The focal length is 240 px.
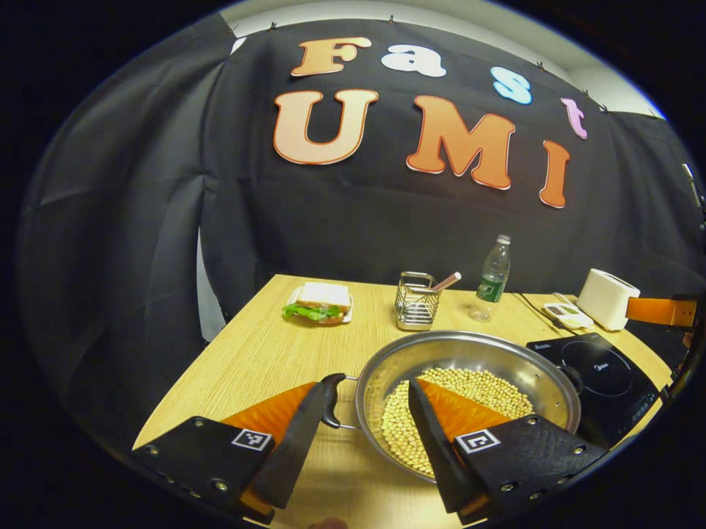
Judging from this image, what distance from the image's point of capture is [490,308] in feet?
1.533

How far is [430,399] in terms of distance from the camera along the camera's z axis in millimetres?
108

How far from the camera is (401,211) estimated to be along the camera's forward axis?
27.15 inches

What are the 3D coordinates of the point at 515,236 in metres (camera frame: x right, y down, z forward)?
(0.565, -0.118, 0.678)

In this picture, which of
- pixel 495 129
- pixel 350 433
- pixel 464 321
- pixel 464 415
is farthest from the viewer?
pixel 495 129

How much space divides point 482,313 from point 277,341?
1.456ft

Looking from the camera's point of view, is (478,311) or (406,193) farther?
(406,193)

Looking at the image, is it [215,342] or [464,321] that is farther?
[464,321]

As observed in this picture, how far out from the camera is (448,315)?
50.3 cm

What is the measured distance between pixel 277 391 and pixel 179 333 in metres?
0.523

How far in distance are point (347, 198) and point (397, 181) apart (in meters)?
0.164

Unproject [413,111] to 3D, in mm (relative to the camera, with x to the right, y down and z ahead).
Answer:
(185, -560, 584)

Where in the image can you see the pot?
[466,397]

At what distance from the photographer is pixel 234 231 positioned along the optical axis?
694 millimetres

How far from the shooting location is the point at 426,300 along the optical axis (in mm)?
441

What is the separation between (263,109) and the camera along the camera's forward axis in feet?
1.862

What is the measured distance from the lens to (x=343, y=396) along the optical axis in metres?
0.261

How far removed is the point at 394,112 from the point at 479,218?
479 mm
